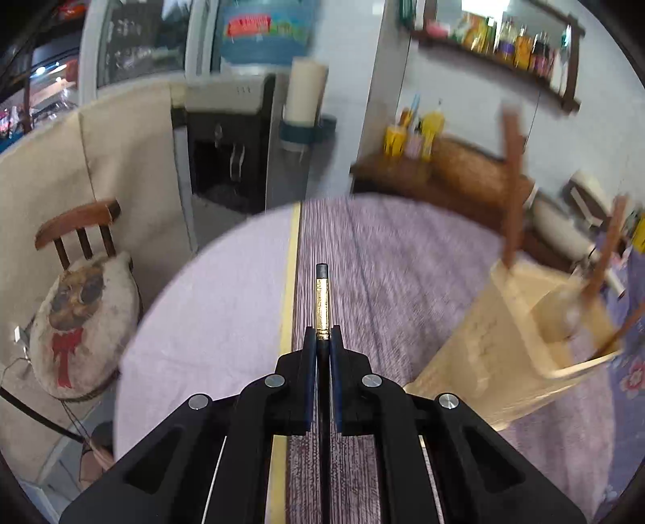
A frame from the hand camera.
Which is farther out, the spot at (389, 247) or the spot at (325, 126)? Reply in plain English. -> It's the spot at (325, 126).
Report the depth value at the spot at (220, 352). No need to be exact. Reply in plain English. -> It's about 21 cm away.
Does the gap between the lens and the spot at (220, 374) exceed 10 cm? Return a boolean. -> true
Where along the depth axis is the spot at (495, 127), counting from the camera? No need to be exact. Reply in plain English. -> Estimated at 70 cm.
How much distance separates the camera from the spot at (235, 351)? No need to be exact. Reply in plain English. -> The spot at (235, 351) sits about 21 cm away.
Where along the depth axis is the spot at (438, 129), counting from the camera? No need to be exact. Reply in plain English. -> 79 cm from the camera.
